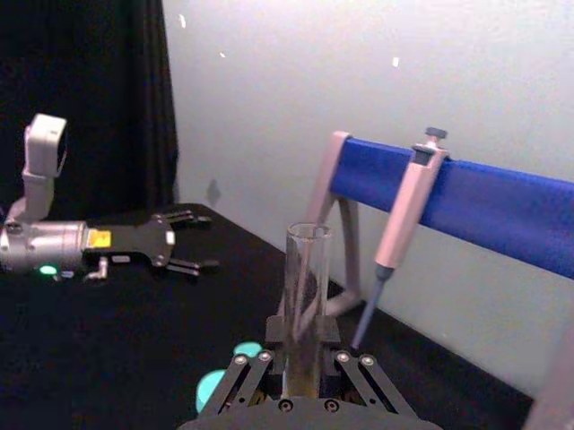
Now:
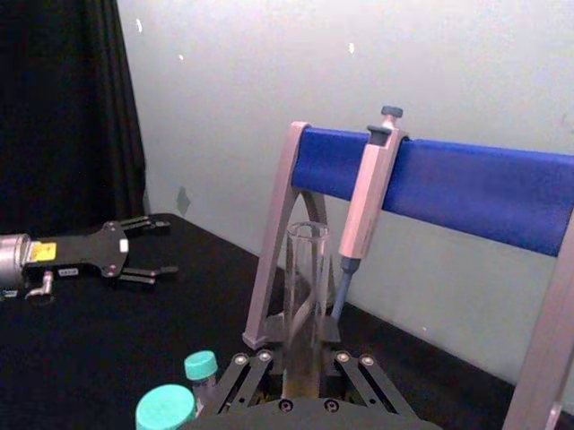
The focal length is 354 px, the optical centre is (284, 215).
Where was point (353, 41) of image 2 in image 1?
[399, 56]
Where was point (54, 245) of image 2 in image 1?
[109, 233]
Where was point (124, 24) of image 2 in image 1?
[166, 18]
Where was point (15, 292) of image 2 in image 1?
[71, 273]
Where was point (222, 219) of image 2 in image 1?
[252, 213]
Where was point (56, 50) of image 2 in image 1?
[102, 42]
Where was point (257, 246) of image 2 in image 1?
[285, 244]
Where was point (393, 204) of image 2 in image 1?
[430, 220]
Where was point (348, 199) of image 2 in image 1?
[387, 210]
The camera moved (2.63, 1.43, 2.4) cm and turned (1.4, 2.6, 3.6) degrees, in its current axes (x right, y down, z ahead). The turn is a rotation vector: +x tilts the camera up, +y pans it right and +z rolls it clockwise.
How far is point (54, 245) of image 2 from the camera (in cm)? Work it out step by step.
In image 1: (109, 233)
Lens distortion: small
Without the rotation = (109, 233) rotated by (-1.4, -2.6, -3.6) degrees = (90, 254)
Parallax in x = 90 − 54 = 36 px
Pixels from centre = 90 − 284 = -194 px
Depth = (focal length × move right − pixels from centre × move ahead) ÷ parallax = (354 × 2.63 − (-194) × 2.4) ÷ 36 = (931.02 − (-465.6)) ÷ 36 = 1396.62 ÷ 36 = 38.8 cm
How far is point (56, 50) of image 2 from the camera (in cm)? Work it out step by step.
In image 1: (102, 42)
Lens distortion: small
Without the rotation = (102, 42) rotated by (-1.4, -2.6, -3.6) degrees = (73, 61)
Parallax in x = 73 − 56 = 17 px
Pixels from centre = 73 − 284 = -211 px
Depth = (focal length × move right − pixels from centre × move ahead) ÷ parallax = (354 × 2.63 − (-211) × 2.4) ÷ 17 = (931.02 − (-506.4)) ÷ 17 = 1437.42 ÷ 17 = 84.6 cm
